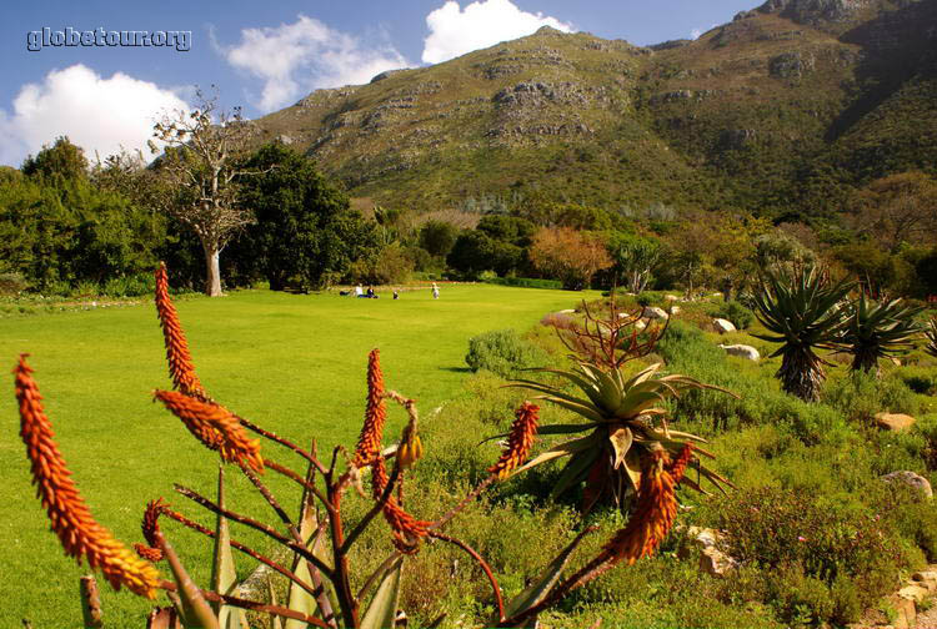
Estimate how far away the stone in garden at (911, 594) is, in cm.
428.9
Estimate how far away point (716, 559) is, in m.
4.627
